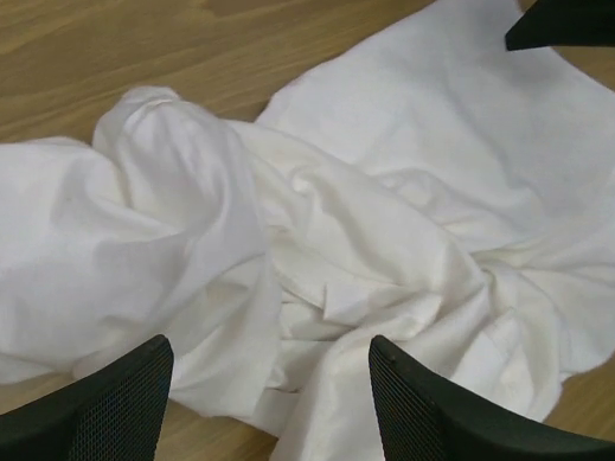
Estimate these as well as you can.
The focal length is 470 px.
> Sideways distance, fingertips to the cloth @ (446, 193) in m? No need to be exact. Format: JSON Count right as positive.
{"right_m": 0.12}
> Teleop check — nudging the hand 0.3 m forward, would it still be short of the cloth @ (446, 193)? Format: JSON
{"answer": false}
